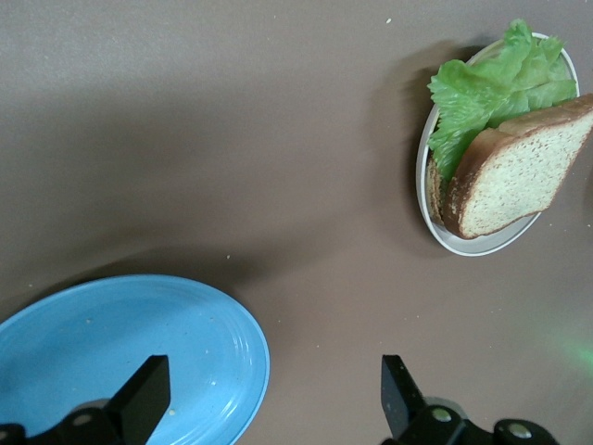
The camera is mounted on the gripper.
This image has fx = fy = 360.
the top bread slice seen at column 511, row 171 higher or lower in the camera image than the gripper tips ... Higher.
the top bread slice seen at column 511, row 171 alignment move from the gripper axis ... Right by 180 millimetres; up by 95 millimetres.
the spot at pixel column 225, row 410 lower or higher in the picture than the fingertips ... Lower.
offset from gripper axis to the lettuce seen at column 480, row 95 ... Right by 146 millimetres; up by 151 millimetres.
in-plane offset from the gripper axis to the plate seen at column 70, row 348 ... Left by 142 millimetres; down by 25 millimetres.
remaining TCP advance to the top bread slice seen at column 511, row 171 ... 130 millimetres.
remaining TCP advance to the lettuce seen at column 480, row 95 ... 117 millimetres.
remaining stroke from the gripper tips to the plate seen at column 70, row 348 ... 71 millimetres.
